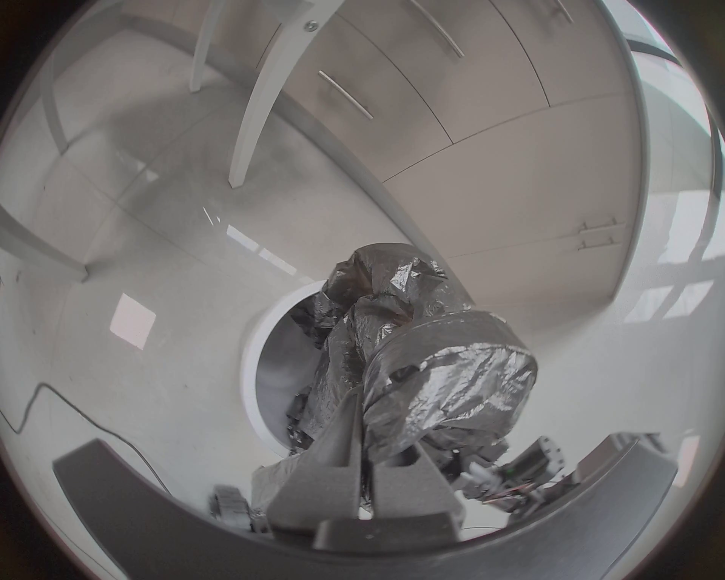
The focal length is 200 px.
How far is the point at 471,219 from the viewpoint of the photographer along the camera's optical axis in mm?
508

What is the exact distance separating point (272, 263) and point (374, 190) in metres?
0.412

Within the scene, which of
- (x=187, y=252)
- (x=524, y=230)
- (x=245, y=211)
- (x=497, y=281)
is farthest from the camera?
(x=497, y=281)

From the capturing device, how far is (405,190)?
507mm

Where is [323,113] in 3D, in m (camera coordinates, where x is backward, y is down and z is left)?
(-0.362, -0.417, 0.092)

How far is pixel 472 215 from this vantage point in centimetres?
49.6

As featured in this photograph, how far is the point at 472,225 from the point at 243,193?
0.619 meters

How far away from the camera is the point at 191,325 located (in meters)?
0.289

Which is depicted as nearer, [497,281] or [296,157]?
[296,157]

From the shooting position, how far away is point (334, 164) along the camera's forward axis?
54.6 cm

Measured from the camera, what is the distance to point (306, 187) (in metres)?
0.478

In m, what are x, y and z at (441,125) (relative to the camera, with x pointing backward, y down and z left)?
(-0.318, -0.344, -0.166)

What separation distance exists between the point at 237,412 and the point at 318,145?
0.730m

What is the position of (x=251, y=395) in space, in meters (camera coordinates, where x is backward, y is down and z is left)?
(-0.149, 0.097, 0.101)

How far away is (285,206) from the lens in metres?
0.437

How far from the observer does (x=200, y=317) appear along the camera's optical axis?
0.992ft

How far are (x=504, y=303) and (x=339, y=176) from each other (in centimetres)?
90.8

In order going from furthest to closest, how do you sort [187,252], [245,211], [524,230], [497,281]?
[497,281] > [524,230] > [245,211] > [187,252]

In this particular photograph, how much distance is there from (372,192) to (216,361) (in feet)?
2.116

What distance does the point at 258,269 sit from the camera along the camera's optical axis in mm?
389

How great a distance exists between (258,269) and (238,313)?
0.103 meters

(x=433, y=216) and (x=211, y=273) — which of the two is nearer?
(x=211, y=273)

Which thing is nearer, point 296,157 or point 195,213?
point 195,213
